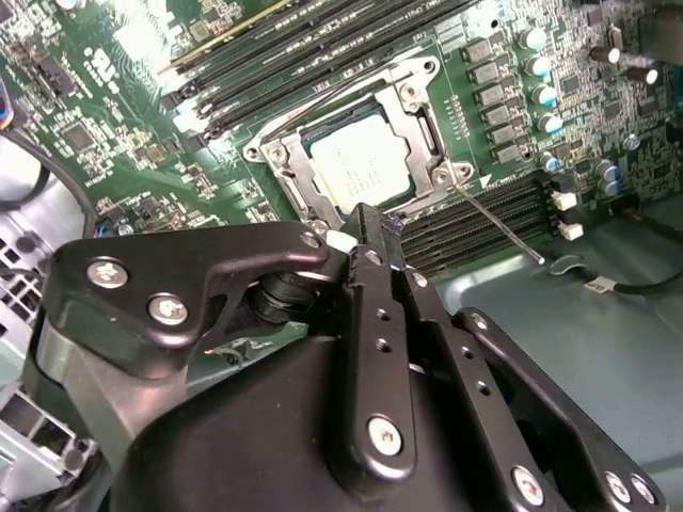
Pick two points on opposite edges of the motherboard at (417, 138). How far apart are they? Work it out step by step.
Real span ≈ 32.1 cm
Opposite edges: (31, 138), (669, 138)
Apparent span = 669 − 31 = 638 px
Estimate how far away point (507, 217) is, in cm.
23.2
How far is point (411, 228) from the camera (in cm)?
23.6
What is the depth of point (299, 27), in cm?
18.1
